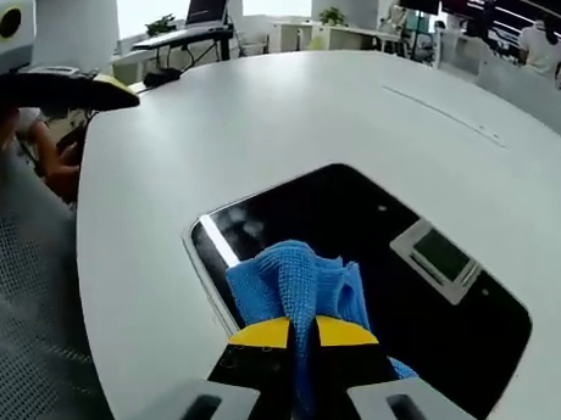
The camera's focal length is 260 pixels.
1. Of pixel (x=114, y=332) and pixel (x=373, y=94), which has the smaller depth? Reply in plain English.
It looks like pixel (x=114, y=332) is nearer.
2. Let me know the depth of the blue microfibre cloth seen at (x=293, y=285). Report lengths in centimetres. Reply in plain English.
About 11.1 cm.
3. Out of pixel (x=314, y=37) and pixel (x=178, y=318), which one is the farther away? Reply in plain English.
Pixel (x=314, y=37) is farther.
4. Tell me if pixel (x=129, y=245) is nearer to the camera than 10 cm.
No.
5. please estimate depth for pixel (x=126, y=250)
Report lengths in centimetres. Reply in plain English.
About 17.0 cm from the camera.
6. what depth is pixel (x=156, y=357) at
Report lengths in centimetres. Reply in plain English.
Roughly 11.4 cm.
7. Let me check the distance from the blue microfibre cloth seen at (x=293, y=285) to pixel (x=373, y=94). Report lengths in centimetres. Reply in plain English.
44.7 cm
